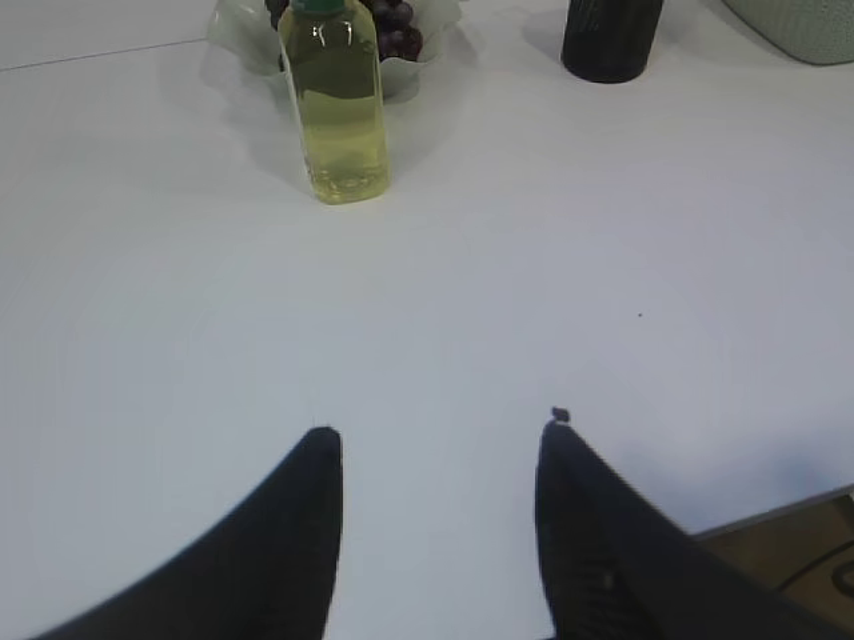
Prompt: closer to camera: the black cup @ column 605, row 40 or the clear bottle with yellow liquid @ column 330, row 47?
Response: clear bottle with yellow liquid

